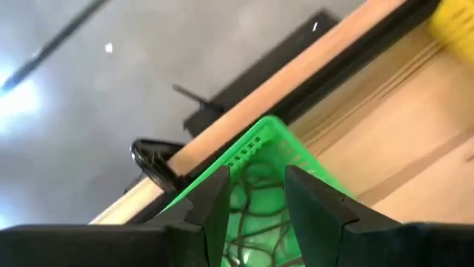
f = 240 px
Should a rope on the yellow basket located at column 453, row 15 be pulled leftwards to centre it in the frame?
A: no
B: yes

B

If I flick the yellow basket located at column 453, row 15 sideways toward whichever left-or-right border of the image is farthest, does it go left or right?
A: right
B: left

B

